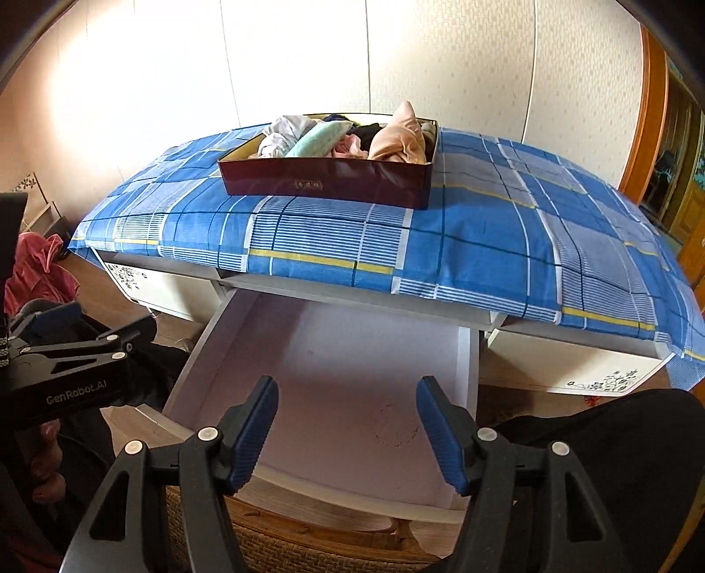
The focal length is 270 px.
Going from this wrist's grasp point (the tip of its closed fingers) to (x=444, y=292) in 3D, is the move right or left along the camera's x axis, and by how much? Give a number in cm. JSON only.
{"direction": "right", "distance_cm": 8.6}

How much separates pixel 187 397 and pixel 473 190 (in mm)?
511

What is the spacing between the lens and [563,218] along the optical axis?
0.265 meters

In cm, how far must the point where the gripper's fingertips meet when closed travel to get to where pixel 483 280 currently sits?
17.2

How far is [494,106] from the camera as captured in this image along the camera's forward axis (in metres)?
0.445

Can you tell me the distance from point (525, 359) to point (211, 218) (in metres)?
0.514

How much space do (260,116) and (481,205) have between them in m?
0.668

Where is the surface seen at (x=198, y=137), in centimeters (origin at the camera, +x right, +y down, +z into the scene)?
(-50.4, -54.9, 67.1)

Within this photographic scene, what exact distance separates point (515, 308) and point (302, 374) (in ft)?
1.096

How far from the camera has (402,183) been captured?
25.4 cm

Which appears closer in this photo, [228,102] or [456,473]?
[456,473]

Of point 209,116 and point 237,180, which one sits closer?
point 237,180

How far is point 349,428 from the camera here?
373 millimetres

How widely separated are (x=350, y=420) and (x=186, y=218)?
37.3 cm

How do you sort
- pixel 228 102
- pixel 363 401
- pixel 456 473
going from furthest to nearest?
1. pixel 228 102
2. pixel 363 401
3. pixel 456 473

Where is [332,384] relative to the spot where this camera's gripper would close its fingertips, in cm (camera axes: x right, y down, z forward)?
(-3.0, 9.3, 29.0)

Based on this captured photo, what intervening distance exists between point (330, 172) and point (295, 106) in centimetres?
50.3

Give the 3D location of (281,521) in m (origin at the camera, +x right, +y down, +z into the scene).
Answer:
(-0.087, 0.273, 0.250)

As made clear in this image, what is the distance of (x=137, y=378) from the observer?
1.095ft

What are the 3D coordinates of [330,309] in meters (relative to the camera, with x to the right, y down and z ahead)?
(-0.039, 0.012, 0.514)

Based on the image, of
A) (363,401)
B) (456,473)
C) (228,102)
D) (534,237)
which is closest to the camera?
(456,473)

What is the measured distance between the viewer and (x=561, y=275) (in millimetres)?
219

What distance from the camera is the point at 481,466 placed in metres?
0.062

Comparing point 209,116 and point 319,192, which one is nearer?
point 319,192

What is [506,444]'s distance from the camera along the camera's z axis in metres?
0.066

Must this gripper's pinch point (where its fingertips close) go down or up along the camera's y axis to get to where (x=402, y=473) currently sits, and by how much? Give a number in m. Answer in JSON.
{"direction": "down", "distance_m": 0.203}

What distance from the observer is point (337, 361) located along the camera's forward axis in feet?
1.459
